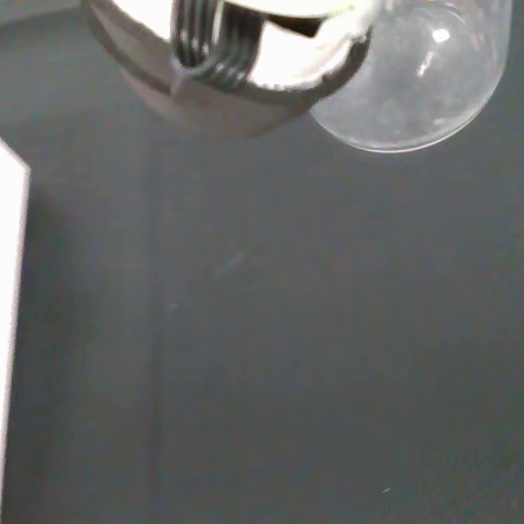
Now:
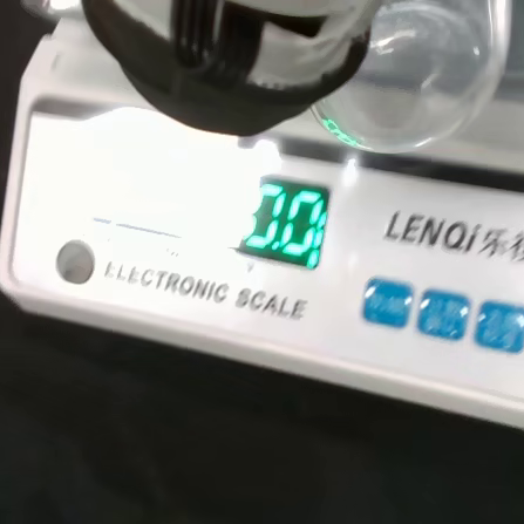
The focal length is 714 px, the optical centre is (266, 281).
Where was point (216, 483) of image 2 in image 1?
out of view
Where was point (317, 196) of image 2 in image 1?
out of view
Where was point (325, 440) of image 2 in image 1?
out of view
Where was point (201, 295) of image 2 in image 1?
out of view
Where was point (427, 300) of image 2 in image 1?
out of view
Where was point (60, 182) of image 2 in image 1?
out of view
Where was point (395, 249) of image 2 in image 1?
out of view
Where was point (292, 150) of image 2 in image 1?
out of view
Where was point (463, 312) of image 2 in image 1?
out of view
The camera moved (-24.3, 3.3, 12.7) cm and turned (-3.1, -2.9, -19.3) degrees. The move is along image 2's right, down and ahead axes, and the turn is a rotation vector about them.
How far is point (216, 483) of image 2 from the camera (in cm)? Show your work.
Match in image 1: out of view, so can't triangulate
Depth ≈ 22.4 cm
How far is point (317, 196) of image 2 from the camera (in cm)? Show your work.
Match in image 1: out of view, so can't triangulate
Depth ≈ 21.4 cm
